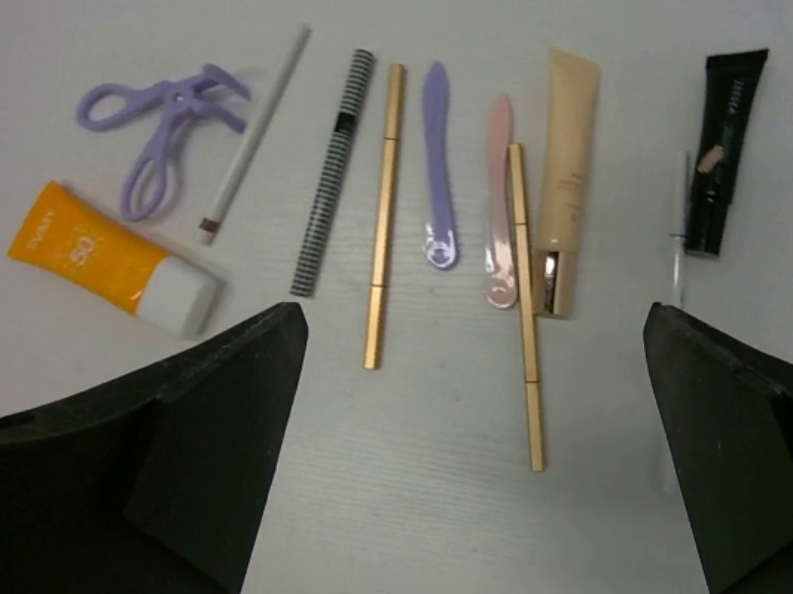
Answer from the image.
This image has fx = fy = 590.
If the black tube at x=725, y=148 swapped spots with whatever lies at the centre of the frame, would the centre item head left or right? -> right
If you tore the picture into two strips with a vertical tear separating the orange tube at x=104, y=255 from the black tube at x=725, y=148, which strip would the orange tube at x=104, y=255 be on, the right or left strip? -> left
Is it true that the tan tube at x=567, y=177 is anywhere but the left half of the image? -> yes
